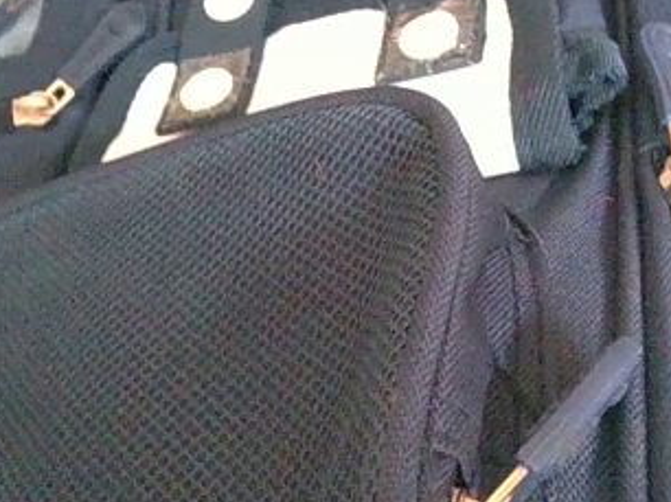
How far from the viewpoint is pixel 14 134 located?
0.25 metres

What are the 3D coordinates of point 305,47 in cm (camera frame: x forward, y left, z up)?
(22.2, 0.7, 5.2)

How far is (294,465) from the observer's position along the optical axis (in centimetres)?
12.5

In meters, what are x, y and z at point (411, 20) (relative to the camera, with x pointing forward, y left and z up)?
(0.210, -0.018, 0.055)

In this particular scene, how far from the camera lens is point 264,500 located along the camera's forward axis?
4.92 inches

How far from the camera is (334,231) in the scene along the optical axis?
139 millimetres

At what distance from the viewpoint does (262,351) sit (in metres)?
0.14

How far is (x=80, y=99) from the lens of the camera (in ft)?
0.81

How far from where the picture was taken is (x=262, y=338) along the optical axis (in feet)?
0.45

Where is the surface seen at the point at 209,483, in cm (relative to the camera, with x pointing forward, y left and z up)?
(13.1, 1.9, -3.5)

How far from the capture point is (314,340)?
0.434ft

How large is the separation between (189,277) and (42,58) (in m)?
0.14

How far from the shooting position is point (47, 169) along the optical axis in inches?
9.47
